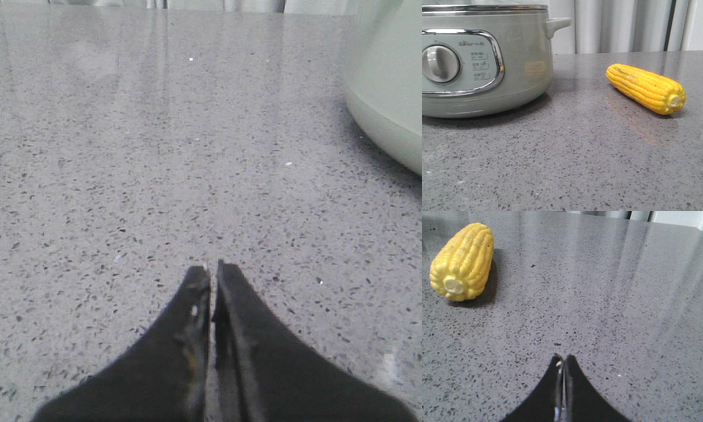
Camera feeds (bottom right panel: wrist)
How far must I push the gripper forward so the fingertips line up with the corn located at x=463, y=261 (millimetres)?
Around 109 millimetres to go.
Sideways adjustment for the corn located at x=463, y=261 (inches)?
Should be 3.6 inches to the left.
